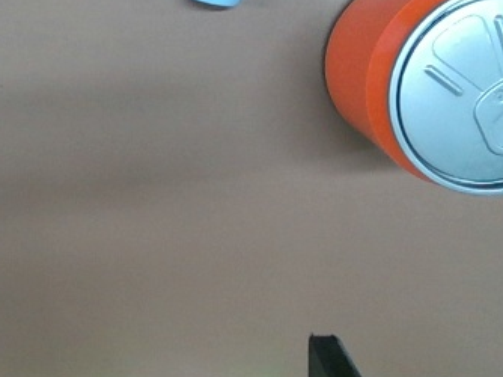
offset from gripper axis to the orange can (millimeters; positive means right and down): (236, -72)
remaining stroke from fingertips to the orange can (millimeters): 281
